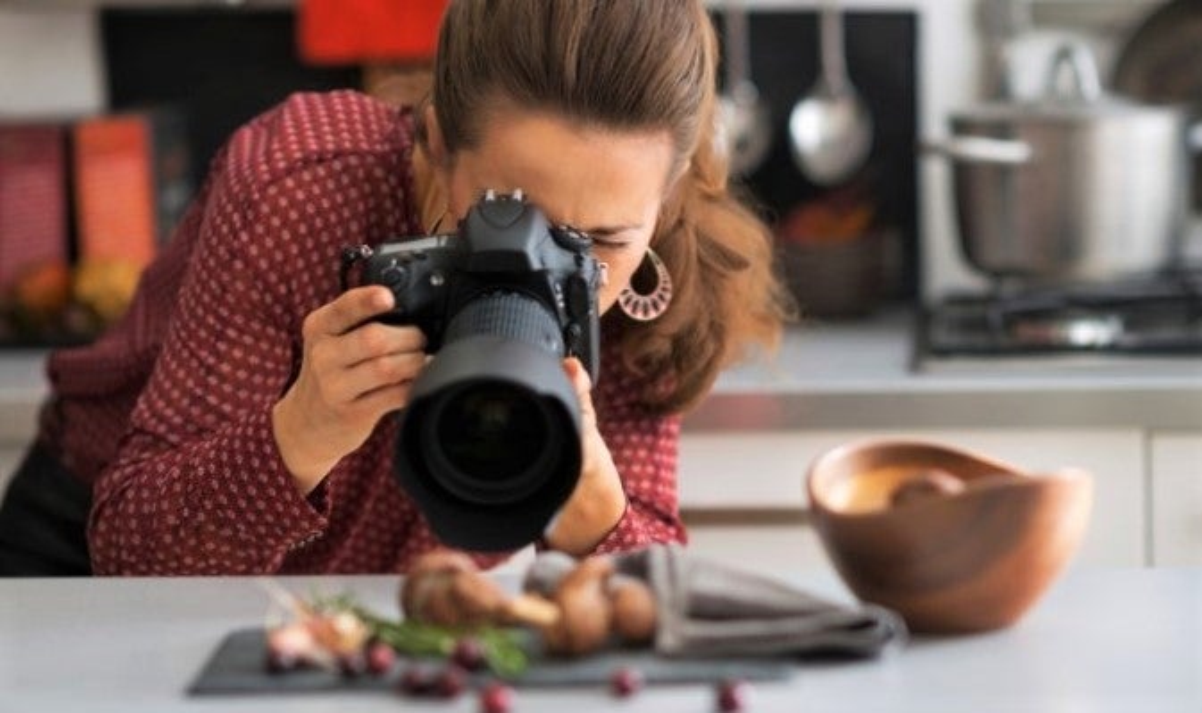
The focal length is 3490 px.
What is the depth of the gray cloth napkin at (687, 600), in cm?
186.1
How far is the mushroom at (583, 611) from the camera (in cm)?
185.3
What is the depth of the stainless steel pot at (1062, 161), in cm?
306.2
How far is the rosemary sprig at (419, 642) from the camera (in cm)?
186.4
